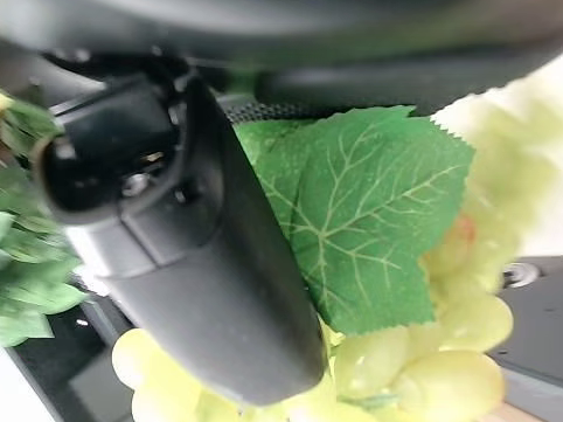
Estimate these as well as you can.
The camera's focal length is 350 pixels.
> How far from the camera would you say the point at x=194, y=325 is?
6.1 centimeters.
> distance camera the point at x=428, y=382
9.5 centimeters.
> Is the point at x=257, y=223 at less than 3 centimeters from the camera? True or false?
False.
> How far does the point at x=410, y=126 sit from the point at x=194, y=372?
7.0 centimeters.
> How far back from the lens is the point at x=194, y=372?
6.9 centimeters.
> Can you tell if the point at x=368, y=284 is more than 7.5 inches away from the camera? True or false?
False.
